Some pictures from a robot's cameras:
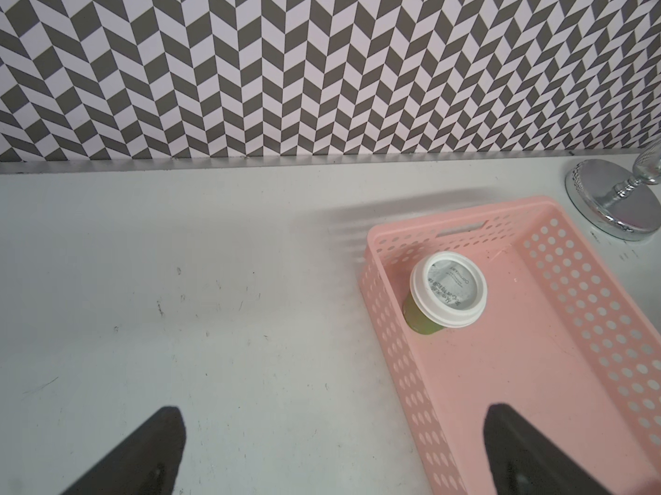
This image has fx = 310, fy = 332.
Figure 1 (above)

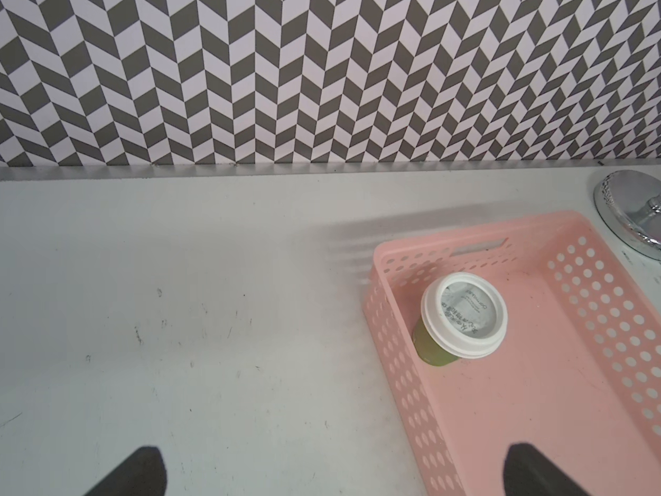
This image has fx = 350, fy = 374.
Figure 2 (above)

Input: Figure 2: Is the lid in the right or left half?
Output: Right.
